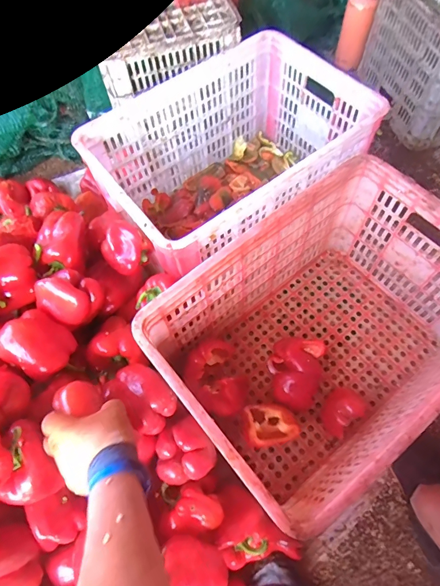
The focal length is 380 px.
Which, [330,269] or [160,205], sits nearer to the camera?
[330,269]

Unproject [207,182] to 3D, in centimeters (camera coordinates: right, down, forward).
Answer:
(-3.2, -27.6, 93.3)

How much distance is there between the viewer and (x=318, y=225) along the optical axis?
73.7 cm

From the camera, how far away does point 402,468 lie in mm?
673

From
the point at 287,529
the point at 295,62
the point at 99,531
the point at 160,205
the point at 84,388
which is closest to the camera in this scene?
the point at 99,531

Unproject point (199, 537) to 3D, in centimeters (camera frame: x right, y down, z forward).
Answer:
(-2.9, 35.0, 53.7)

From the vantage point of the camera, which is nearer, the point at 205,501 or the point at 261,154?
the point at 205,501

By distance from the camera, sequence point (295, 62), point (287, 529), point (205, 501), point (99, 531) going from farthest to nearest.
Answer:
point (295, 62) > point (205, 501) > point (287, 529) > point (99, 531)

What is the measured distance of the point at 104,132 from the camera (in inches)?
29.46

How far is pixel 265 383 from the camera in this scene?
2.479 feet

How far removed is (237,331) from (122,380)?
308mm

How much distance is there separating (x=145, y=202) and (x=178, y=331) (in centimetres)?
42.9

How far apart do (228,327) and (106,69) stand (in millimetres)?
646

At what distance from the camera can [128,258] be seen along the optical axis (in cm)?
65.1

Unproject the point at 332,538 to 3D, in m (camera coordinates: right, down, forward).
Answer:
(0.196, 0.427, 0.652)

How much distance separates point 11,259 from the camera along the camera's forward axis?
58.2cm

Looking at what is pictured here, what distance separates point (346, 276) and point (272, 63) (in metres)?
0.51

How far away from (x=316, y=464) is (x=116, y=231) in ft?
1.81

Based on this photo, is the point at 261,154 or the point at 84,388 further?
the point at 261,154

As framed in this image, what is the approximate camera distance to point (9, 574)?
455 millimetres

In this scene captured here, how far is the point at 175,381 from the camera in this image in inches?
19.30

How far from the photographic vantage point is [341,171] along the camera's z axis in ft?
2.07

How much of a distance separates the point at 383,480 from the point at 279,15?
124.7cm
